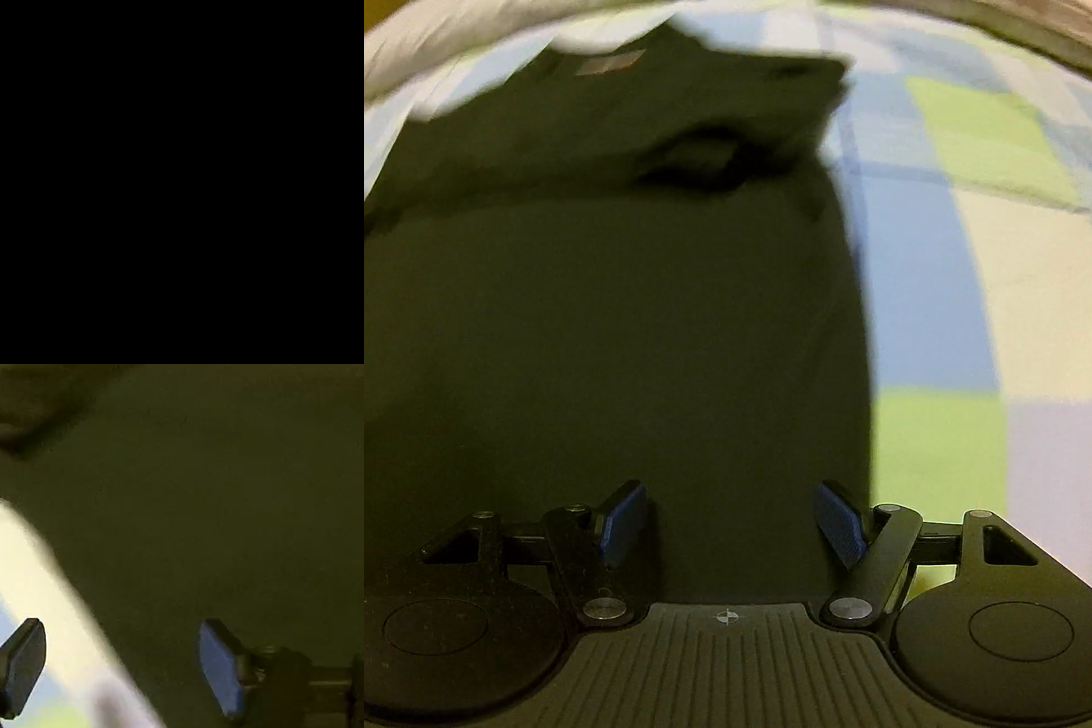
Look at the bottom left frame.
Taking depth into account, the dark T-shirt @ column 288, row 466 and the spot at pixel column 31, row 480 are 159 mm apart.
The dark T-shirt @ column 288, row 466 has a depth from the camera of 269 mm.
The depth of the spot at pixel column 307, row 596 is 241 mm.
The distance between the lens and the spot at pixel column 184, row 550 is 256 mm.
